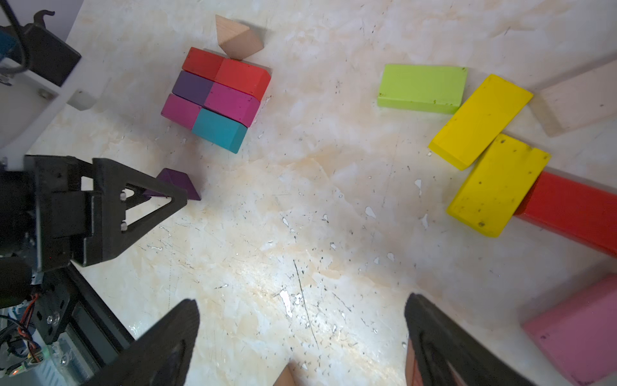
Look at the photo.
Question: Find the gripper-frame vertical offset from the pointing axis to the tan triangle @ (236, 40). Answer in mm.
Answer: The up/down offset of the tan triangle @ (236, 40) from the tool axis, in the gripper frame, is 114 millimetres up.

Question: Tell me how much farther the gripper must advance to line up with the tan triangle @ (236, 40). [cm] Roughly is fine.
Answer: Approximately 21 centimetres.

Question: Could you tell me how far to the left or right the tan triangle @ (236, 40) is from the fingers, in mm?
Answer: For the tan triangle @ (236, 40): 72 millimetres to the left.

